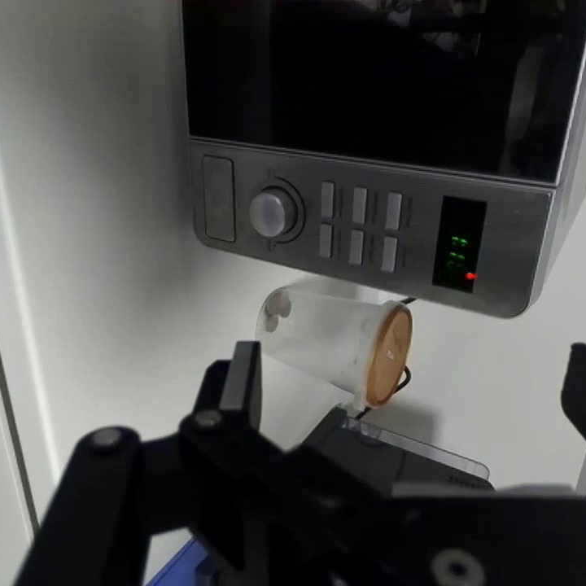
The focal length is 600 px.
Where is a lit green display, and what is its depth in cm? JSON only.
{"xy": [460, 243], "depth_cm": 31.3}
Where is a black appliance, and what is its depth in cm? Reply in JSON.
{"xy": [390, 456], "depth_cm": 75.5}
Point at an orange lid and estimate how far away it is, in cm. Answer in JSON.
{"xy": [390, 356], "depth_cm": 52.5}
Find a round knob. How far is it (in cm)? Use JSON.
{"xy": [272, 212], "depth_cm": 35.8}
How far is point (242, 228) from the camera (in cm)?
38.8
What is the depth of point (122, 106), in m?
0.350
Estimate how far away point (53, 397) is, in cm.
35.7
